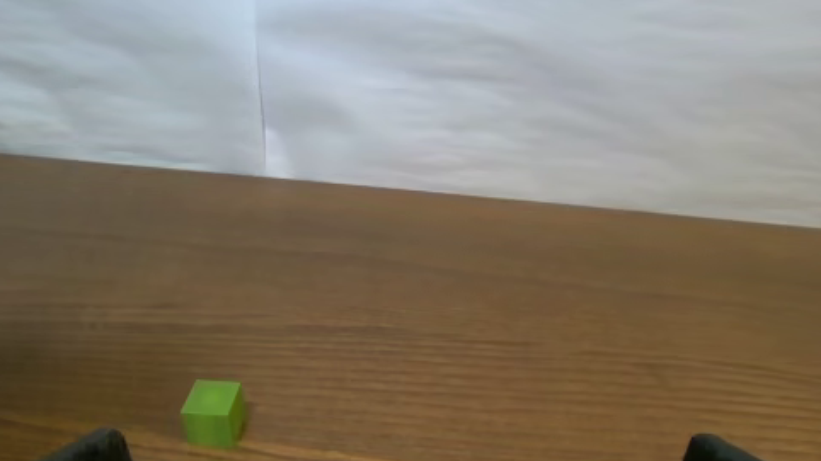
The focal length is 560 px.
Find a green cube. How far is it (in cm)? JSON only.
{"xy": [213, 410], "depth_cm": 30.8}
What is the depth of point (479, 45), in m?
0.56
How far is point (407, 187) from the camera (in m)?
0.65
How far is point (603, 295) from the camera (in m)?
0.47
